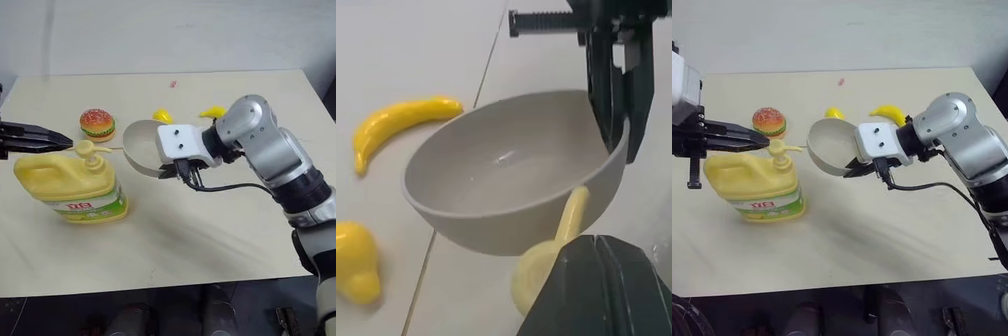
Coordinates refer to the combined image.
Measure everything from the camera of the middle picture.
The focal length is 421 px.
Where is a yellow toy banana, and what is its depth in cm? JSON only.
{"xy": [400, 122], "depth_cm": 47.9}
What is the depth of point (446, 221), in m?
0.19
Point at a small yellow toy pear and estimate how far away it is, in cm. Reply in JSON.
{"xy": [339, 260], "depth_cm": 34.2}
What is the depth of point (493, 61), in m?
0.54
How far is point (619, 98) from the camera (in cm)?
22.4
